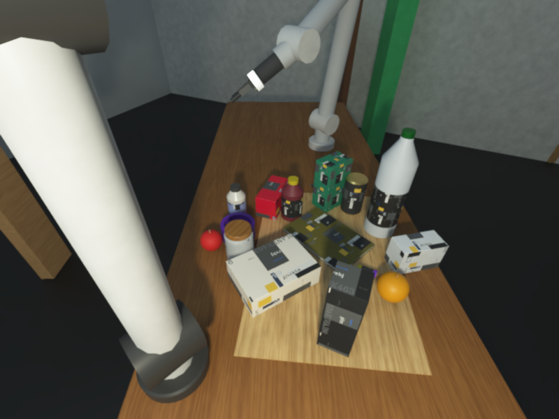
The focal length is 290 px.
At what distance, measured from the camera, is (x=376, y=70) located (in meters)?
2.251

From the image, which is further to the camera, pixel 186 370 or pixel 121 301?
pixel 186 370

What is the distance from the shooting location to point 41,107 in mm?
203

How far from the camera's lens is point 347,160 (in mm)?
843

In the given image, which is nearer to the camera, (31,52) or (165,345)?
(31,52)

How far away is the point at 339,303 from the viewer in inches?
18.71

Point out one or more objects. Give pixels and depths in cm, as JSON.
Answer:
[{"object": "book", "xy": [328, 238], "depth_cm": 80.9}, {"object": "box", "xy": [415, 251], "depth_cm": 68.0}, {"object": "can", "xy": [353, 193], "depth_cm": 85.2}, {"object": "bottle", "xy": [236, 200], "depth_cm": 83.0}]

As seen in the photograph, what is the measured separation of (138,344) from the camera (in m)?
0.426

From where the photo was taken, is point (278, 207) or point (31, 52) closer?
point (31, 52)

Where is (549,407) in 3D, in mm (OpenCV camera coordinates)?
(1001, 734, 1057)

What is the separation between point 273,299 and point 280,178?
1.402ft

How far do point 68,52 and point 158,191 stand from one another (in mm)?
2009

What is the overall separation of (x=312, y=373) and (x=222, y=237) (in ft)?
1.368

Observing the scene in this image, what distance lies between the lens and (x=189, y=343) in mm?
469

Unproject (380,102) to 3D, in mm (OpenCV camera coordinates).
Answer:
(804, -854, 2271)

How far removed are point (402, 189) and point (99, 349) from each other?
52.47 inches

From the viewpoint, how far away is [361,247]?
0.784 meters

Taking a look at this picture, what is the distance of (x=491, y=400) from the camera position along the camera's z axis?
51.4 cm
